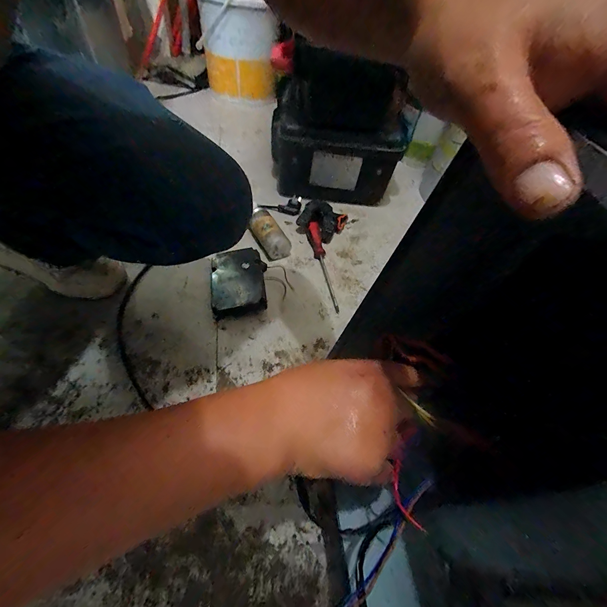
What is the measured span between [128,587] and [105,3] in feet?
4.062

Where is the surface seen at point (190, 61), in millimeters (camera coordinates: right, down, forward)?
(-511, -1093, 1342)

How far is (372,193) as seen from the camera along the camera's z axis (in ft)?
2.561

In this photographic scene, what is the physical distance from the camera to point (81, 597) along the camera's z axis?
0.319m

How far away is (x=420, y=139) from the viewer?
2.993 ft

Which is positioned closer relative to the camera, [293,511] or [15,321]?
[293,511]

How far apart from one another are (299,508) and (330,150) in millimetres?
709

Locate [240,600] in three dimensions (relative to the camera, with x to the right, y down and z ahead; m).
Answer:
(-0.069, 0.327, 0.328)

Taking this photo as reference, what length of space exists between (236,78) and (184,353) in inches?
41.05

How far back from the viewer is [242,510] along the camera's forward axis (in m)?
0.374

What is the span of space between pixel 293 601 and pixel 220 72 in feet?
4.682

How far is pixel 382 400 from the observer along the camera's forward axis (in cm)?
19.4

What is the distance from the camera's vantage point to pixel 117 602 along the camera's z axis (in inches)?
12.45

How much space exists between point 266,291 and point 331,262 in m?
0.177

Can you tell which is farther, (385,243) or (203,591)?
(385,243)

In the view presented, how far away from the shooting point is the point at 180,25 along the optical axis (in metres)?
1.281

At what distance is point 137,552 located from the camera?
33.9cm

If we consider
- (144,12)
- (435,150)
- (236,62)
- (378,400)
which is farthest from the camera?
(144,12)

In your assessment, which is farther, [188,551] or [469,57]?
[188,551]

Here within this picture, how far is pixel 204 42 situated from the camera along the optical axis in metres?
1.090

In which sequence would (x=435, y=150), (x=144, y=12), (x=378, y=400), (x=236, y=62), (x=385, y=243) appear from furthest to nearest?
(x=144, y=12)
(x=236, y=62)
(x=435, y=150)
(x=385, y=243)
(x=378, y=400)

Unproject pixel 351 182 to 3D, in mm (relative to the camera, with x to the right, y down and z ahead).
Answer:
(122, -306, 754)

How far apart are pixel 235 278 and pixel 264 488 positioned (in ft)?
1.157
